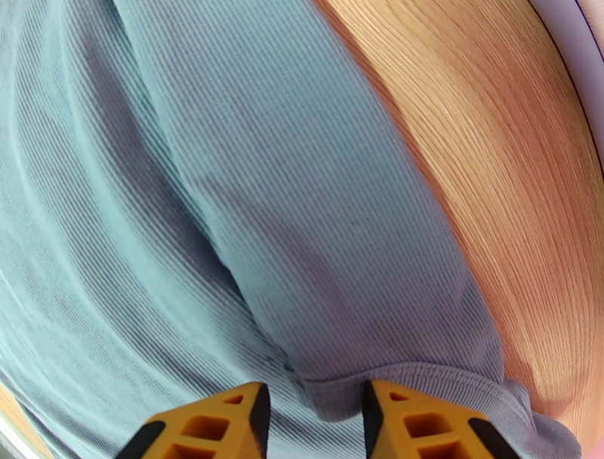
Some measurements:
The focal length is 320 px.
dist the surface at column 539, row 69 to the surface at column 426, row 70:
5.4 cm
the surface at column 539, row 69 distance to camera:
8.3 cm
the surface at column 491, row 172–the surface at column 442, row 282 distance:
4.1 cm
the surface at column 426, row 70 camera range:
8.4 cm
